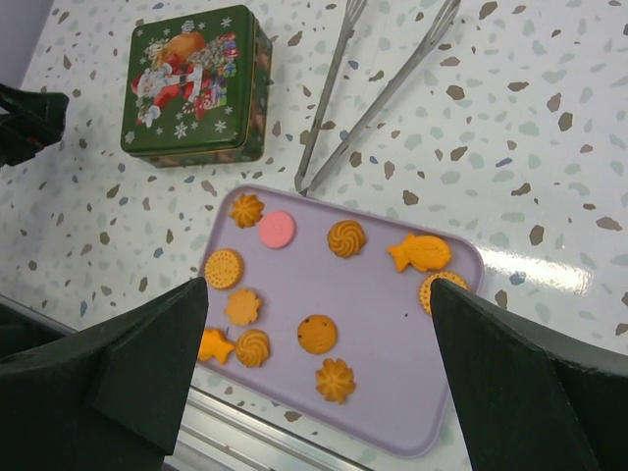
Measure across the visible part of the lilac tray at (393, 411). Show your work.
True size ≈ 22.2 cm
Opposite edges: (302, 412), (358, 212)
Size in pixels = √((358 − 302)² + (412 − 212)²) = 208 px
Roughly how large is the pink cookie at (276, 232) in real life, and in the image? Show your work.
True size ≈ 4.2 cm
Opposite edges: (276, 211), (276, 247)
Size in pixels = 247 − 211 = 36 px
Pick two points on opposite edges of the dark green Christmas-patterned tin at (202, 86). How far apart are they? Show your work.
True size ≈ 17.6 cm
Opposite edges: (127, 80), (267, 92)
Size in pixels = √((267 − 127)² + (92 − 80)²) = 141 px
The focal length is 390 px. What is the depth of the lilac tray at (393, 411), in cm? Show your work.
Distance from the camera = focal length × true size ÷ size in pixels = 390 × 22.2 ÷ 208 = 41.6 cm
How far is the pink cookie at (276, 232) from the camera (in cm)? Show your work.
Distance from the camera = focal length × true size ÷ size in pixels = 390 × 4.2 ÷ 36 = 45.5 cm
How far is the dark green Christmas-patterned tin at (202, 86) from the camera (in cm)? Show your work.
Distance from the camera = focal length × true size ÷ size in pixels = 390 × 17.6 ÷ 141 = 48.7 cm
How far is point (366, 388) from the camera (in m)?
0.392
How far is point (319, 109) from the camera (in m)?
0.450
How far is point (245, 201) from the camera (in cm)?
45.9
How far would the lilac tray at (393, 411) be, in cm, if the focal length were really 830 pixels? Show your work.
Distance from the camera = focal length × true size ÷ size in pixels = 830 × 22.2 ÷ 208 = 88.6 cm
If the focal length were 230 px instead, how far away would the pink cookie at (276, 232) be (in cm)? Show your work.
Distance from the camera = focal length × true size ÷ size in pixels = 230 × 4.2 ÷ 36 = 26.8 cm
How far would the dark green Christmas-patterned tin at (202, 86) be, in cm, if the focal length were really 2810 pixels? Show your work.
Distance from the camera = focal length × true size ÷ size in pixels = 2810 × 17.6 ÷ 141 = 350.8 cm
